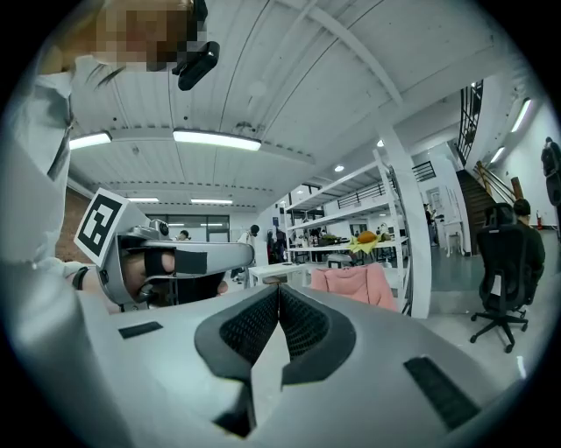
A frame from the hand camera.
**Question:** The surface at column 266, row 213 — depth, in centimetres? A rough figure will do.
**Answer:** About 567cm

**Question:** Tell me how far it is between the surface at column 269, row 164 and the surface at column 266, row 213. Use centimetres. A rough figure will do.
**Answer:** About 313cm

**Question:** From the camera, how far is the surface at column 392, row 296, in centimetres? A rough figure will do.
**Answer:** About 69cm

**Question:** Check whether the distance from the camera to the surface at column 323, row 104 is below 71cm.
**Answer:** No

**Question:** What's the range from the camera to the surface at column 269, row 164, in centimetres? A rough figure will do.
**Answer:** About 270cm

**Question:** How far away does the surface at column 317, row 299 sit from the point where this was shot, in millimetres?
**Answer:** About 80mm

